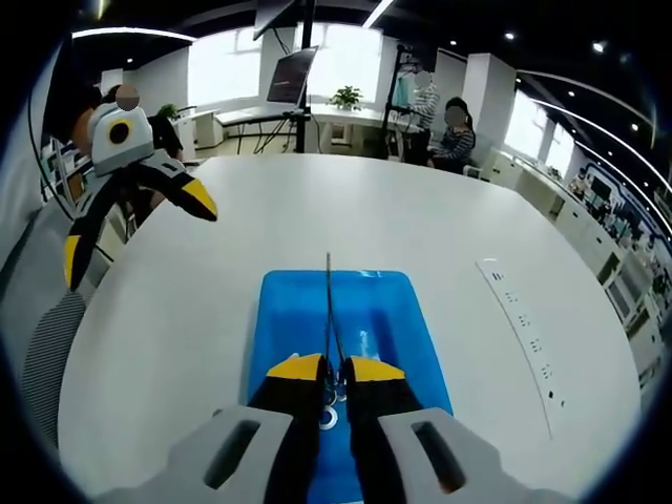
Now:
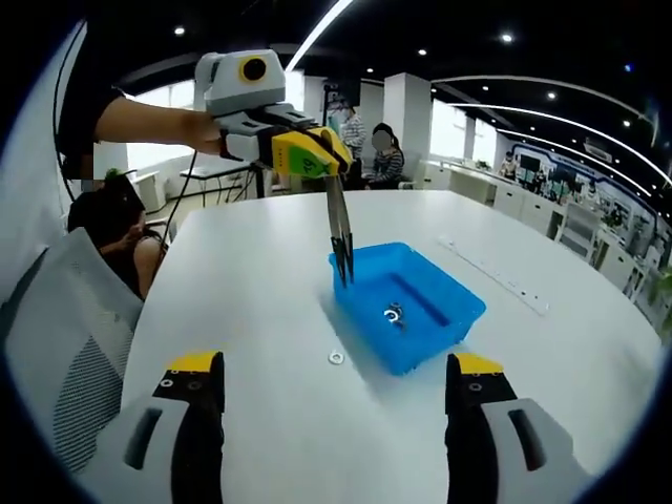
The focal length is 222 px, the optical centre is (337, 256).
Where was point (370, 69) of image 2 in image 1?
[453, 42]
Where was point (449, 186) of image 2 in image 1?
[517, 185]
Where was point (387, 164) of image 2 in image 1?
[456, 142]
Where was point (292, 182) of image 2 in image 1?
[353, 139]
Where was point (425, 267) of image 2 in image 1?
[421, 334]
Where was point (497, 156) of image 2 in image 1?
[570, 169]
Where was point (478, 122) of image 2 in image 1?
[558, 127]
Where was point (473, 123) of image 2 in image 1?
[553, 126]
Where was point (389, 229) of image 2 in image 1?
[419, 226]
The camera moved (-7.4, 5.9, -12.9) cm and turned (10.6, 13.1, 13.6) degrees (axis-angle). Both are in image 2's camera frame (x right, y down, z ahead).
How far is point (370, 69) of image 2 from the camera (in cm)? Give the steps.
Same point in image 1: (453, 42)
Lens distortion: too large to triangulate
Estimated depth ≈ 325.2 cm
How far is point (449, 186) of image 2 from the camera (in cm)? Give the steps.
Same point in image 1: (517, 185)
Lens distortion: too large to triangulate
Estimated depth ≈ 265.8 cm
